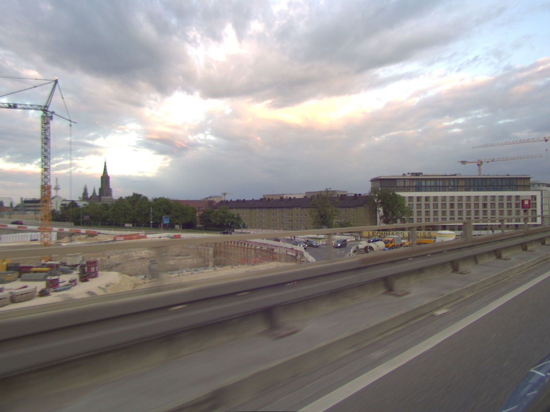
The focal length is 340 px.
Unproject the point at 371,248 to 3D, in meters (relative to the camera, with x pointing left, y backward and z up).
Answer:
(-21.60, -76.66, -9.05)

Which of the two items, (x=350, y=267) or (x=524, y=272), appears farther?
(x=350, y=267)

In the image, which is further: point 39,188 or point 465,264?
point 39,188

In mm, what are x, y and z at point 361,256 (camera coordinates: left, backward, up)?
(-16569, -66151, -9311)

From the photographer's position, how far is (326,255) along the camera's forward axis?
69472 mm

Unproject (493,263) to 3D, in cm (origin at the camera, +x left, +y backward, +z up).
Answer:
(-490, -777, -124)

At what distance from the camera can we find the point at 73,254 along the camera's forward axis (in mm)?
61645

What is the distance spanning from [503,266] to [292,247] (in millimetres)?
71588

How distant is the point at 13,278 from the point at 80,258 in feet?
112

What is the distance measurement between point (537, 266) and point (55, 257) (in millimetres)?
84169

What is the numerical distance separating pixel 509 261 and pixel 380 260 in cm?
2796

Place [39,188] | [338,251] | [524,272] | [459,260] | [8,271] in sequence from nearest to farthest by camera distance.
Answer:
[459,260] < [524,272] < [8,271] < [39,188] < [338,251]

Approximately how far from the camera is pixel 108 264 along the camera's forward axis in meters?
78.1

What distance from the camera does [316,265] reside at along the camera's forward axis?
54.3 meters

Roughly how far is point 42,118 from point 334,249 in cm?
6455

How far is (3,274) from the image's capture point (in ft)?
139

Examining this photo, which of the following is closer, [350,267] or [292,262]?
[350,267]

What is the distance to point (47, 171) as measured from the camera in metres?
62.8

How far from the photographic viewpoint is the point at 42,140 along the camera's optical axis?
205ft

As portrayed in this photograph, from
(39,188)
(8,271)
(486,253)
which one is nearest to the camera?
(486,253)

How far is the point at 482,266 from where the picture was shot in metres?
7.31

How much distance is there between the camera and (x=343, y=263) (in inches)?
2355

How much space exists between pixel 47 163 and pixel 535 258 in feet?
243
